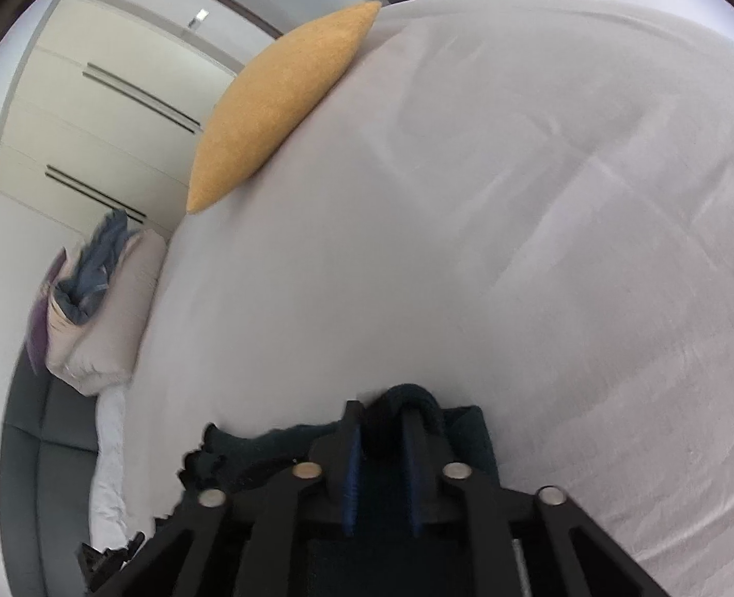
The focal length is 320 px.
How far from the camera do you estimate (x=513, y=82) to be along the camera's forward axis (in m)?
0.169

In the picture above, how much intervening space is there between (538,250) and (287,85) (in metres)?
0.481

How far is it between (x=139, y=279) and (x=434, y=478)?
4.386 ft

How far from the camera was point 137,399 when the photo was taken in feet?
2.301

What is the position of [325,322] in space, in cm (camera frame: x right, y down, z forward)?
(-2.6, 1.5, 20.3)

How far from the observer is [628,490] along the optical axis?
0.061m

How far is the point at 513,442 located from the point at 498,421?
0.40 inches

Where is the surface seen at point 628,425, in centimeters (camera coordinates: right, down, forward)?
(8.5, 3.9, 7.1)

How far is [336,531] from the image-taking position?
5.9 cm

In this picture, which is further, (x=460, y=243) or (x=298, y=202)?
(x=298, y=202)

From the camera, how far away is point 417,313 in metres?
0.153

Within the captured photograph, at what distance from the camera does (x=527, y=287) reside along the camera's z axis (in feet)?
0.389

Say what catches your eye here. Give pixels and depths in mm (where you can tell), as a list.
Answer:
- bed sheet (533, 227): 126 mm
- garment (410, 398): 111 mm
- grey sofa (32, 460)
- yellow cushion (281, 104): 422 mm

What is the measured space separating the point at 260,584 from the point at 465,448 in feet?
0.274

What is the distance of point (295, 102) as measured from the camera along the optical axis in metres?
0.420

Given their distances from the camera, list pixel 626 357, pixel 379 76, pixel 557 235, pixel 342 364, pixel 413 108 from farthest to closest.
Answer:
pixel 379 76 > pixel 413 108 > pixel 342 364 > pixel 557 235 > pixel 626 357

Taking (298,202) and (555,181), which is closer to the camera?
(555,181)

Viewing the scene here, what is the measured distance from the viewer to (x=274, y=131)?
0.431 m
